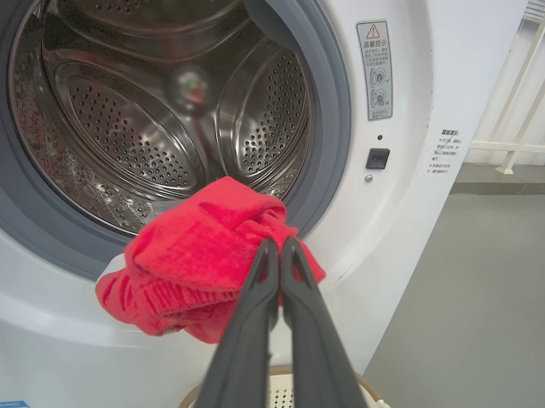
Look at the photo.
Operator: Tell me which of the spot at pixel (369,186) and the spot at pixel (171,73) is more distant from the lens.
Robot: spot at pixel (171,73)
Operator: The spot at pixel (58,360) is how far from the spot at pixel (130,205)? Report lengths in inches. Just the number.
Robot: 12.1
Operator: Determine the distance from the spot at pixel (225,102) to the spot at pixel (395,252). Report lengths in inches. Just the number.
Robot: 16.3
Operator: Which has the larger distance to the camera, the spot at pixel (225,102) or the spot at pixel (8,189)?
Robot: spot at pixel (225,102)
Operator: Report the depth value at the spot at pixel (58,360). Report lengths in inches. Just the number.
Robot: 12.3
